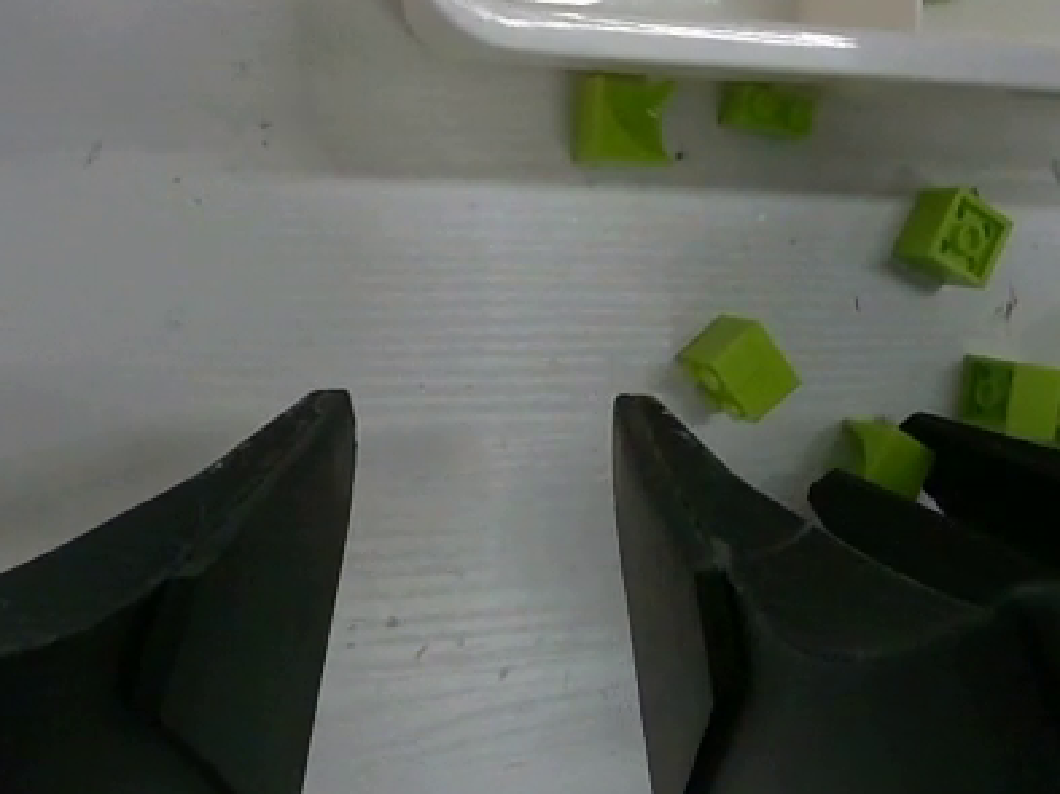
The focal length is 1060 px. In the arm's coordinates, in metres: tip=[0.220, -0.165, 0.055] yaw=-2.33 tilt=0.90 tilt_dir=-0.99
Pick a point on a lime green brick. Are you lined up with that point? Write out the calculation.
Lime green brick: at (953, 238)
Going straight down, the gripper lands at: (430, 379)
Offset right in the image ≈ 0.108 m
Offset up in the image ≈ 0.027 m
Image right, in the arm's axes = (cos(yaw), sin(yaw)) = (cos(-2.33), sin(-2.33)) = (-0.688, -0.725)
Image up, in the arm's axes = (-sin(yaw), cos(yaw)) = (0.725, -0.688)
Move = offset right × image right + offset up × image up = 0.108 × (-0.688, -0.725) + 0.027 × (0.725, -0.688) = (-0.055, -0.097) m
New position = tip + move = (0.220, -0.165) + (-0.055, -0.097) = (0.165, -0.262) m
Length of the move = √((-0.055)² + (-0.097)²) = 0.112 m
Lined up (within 0.02 m)? 0.112 ≥ 0.02, so no
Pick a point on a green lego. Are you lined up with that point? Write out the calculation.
Green lego: at (733, 359)
Going straight down, the gripper lands at: (430, 379)
Offset right in the image ≈ 0.056 m
Offset up in the image ≈ 0.003 m
Image right, in the arm's axes = (cos(yaw), sin(yaw)) = (cos(-2.33), sin(-2.33)) = (-0.688, -0.725)
Image up, in the arm's axes = (-sin(yaw), cos(yaw)) = (0.725, -0.688)
Move = offset right × image right + offset up × image up = 0.056 × (-0.688, -0.725) + 0.003 × (0.725, -0.688) = (-0.036, -0.043) m
New position = tip + move = (0.220, -0.165) + (-0.036, -0.043) = (0.184, -0.208) m
Length of the move = √((-0.036)² + (-0.043)²) = 0.056 m
Lined up (within 0.02 m)? 0.056 ≥ 0.02, so no
